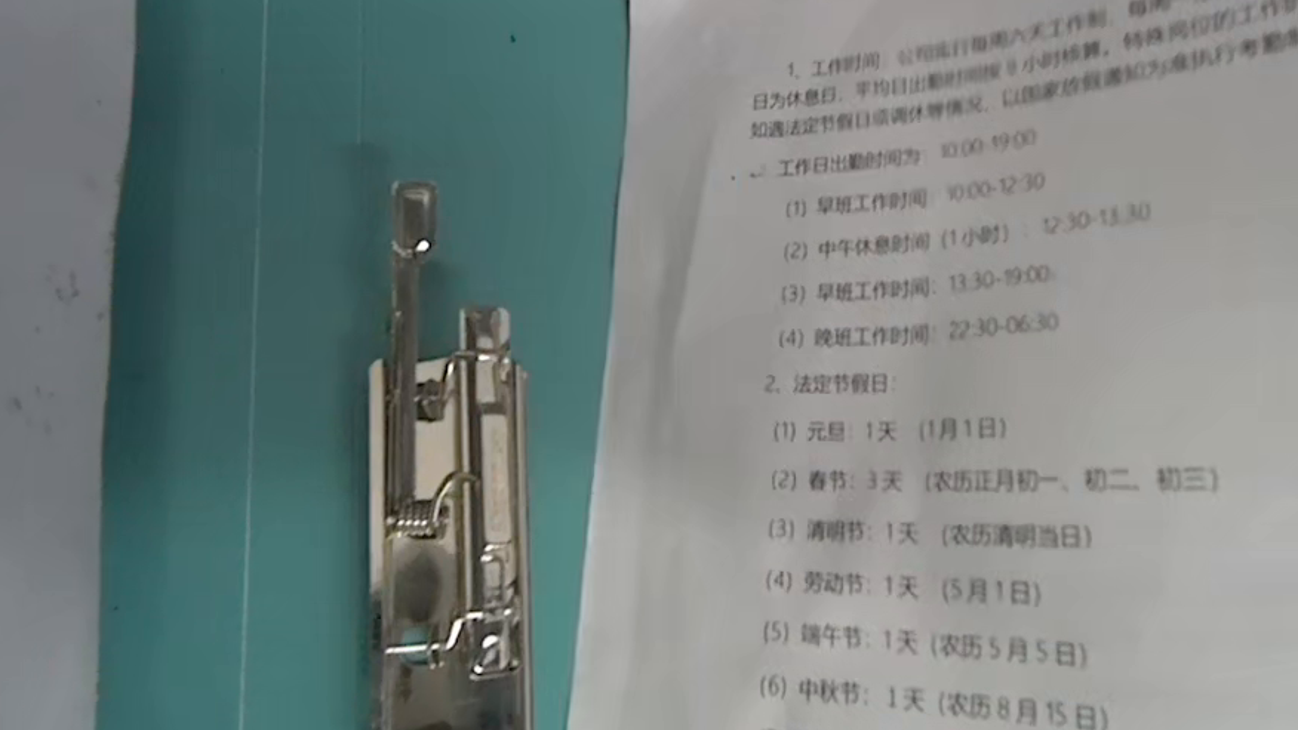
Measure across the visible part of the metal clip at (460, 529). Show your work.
Real span ≈ 3.1 cm
Opposite edges: (372, 530), (526, 529)
Span in the image = √((526 − 372)² + (530 − 529)²) = 154 px
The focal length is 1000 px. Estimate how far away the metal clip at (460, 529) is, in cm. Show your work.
Distance = focal length × real span / span in the image = 1000 × 3.1 / 154 = 20.1 cm
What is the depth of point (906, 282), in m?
0.22
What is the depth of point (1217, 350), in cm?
18.3
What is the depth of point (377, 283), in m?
0.22
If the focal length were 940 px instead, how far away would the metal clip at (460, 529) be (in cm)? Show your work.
Distance = focal length × real span / span in the image = 940 × 3.1 / 154 = 18.9 cm
